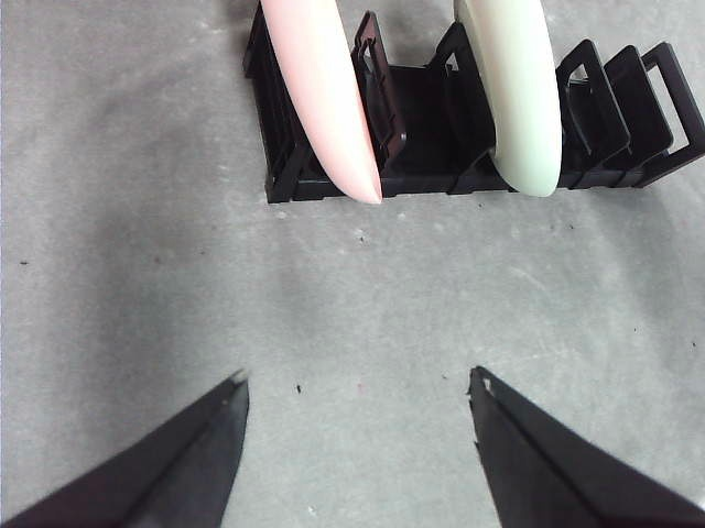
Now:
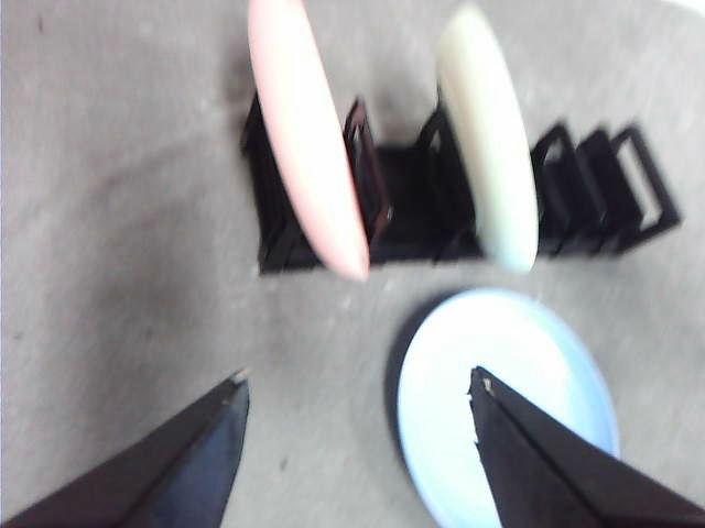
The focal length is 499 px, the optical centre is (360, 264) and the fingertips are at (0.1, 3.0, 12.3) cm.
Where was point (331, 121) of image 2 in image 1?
[338, 40]
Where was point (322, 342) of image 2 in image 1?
[334, 271]
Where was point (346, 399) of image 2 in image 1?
[361, 328]
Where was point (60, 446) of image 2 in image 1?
[74, 370]
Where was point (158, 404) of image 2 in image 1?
[170, 330]
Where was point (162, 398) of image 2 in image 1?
[174, 325]
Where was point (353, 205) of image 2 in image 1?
[363, 129]
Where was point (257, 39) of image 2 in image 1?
out of view
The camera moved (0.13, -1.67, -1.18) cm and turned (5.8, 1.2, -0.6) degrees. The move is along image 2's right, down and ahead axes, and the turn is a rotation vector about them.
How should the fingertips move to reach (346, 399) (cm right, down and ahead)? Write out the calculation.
In image 1: (361, 328)
Lens distortion: small
Corrected for the turn = (361, 328) rotated by (-5.8, -1.2, 0.6) degrees = (350, 380)
Disparity in y = 380 - 399 = -19 px
Pixels from centre = 380 - 264 = 116 px
Depth = (focal length * move down - pixels from centre * move ahead) / disparity = (499 * (-1.67) - 116 * (-1.18)) / (-19) = (-833.33 - (-136.88)) / (-19) = -696.45 / (-19) = 36.7 cm
Right of the camera = (x - centre x) * depth / focal length = (346 - 360) * 36.7 / 499 = -1.0 cm
Down from the camera = (y - centre y) * depth / focal length = (399 - 264) * 36.7 / 499 = 9.9 cm
Offset = (right, down, depth) - fingertips = (-1.0, 9.9, 36.7) - (0.1, 3.0, 12.3) = (-1.1, 6.9, 24.4) cm
Between the fingers? no
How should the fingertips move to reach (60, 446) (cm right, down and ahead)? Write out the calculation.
In image 1: (74, 370)
Lens distortion: small
Corrected for the turn = (74, 370) rotated by (-5.8, -1.2, 0.6) degrees = (50, 423)
Disparity in y = 423 - 446 = -23 px
Pixels from centre = 423 - 264 = 159 px
Depth = (focal length * move down - pixels from centre * move ahead) / disparity = (499 * (-1.67) - 159 * (-1.18)) / (-23) = (-833.33 - (-187.62)) / (-23) = -645.71 / (-23) = 28.1 cm
Right of the camera = (x - centre x) * depth / focal length = (60 - 360) * 28.1 / 499 = -16.9 cm
Down from the camera = (y - centre y) * depth / focal length = (446 - 264) * 28.1 / 499 = 10.2 cm
Offset = (right, down, depth) - fingertips = (-16.9, 10.2, 28.1) - (0.1, 3.0, 12.3) = (-17.0, 7.2, 15.8) cm
Between the fingers? no
